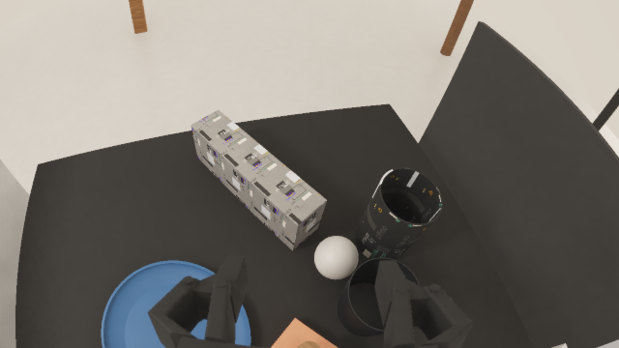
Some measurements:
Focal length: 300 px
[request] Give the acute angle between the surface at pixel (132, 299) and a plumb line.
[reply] Approx. 77 deg.
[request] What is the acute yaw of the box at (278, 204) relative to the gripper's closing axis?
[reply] Approx. 41 deg.
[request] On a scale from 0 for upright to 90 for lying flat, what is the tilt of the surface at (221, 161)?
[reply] Approx. 1 deg.
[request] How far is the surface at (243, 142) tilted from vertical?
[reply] Approx. 90 deg.
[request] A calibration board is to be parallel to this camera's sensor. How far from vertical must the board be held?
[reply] Approx. 51 deg.
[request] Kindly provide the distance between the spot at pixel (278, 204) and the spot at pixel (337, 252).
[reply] Approx. 9.1 cm.
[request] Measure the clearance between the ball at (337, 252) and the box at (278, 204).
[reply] Approx. 2.4 cm.
